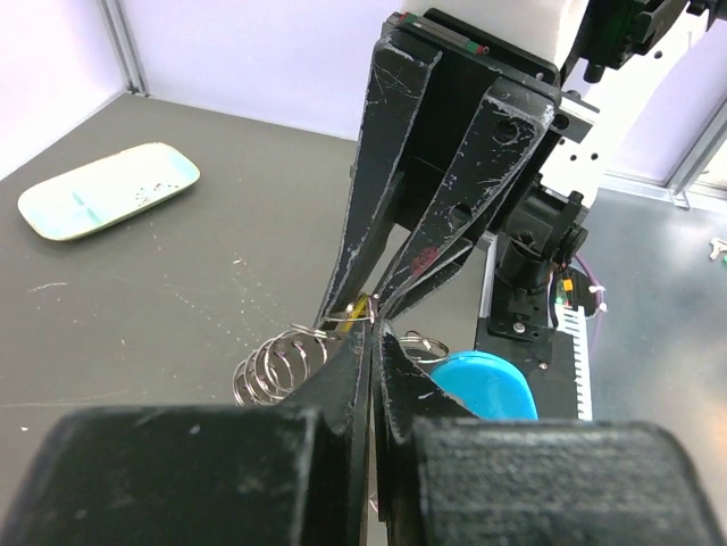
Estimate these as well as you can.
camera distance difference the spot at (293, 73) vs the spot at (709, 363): 0.262 m.
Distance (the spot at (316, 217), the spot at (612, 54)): 0.455 m.
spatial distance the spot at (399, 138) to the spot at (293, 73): 0.707 m.
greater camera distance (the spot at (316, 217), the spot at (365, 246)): The spot at (316, 217).
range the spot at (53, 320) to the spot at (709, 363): 0.755 m.
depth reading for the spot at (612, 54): 0.230 m.
